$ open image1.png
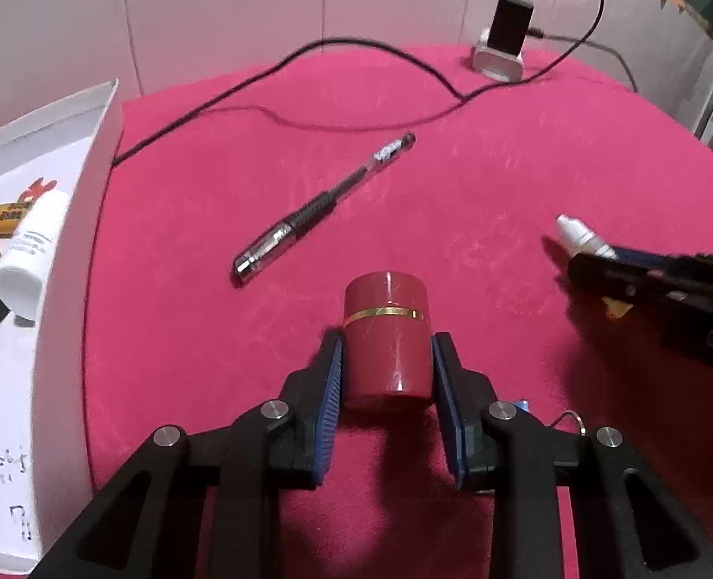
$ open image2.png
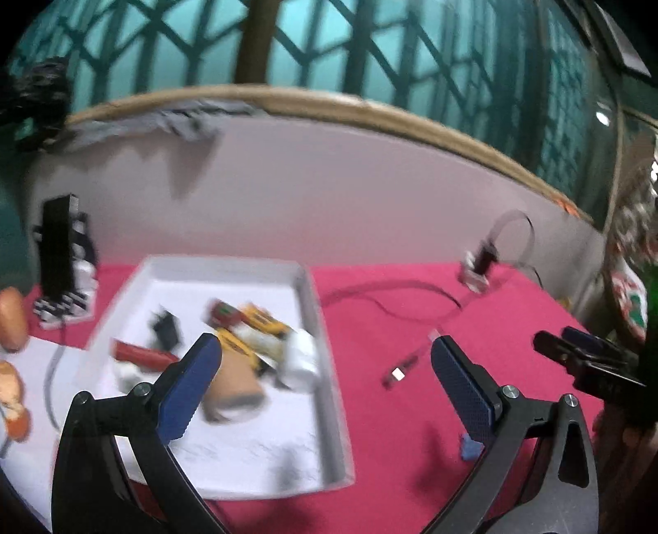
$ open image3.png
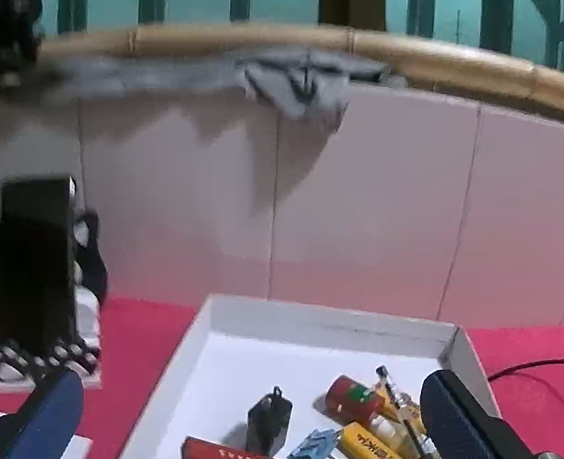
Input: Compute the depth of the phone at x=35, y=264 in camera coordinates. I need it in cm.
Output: 31.5 cm from the camera.
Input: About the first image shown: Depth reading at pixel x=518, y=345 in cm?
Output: It's about 14.2 cm away.
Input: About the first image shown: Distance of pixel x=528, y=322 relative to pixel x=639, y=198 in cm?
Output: Roughly 17.9 cm.
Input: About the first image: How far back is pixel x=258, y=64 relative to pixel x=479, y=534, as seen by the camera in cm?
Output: Around 20.7 cm, I think.
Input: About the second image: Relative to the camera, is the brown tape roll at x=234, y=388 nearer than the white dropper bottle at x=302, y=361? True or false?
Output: True
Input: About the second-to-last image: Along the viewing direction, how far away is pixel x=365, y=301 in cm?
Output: Depth: 39.7 cm.
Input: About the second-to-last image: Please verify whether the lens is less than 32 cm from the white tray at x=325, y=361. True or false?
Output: True
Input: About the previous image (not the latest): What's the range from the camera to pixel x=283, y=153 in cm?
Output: Approximately 34.9 cm.
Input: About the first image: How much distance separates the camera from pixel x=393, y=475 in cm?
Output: It's about 11.1 cm away.
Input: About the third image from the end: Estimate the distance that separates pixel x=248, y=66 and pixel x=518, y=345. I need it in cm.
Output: Close to 34.4 cm.
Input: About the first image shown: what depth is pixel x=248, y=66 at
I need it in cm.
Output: Depth: 30.2 cm.
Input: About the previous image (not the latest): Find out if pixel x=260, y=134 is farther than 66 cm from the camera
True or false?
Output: False
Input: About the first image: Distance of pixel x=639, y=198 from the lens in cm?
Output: Depth: 21.3 cm.
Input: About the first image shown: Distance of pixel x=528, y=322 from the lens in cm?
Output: The camera is 14.8 cm from pixel x=528, y=322.
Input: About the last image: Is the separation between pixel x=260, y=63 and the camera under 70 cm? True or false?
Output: True
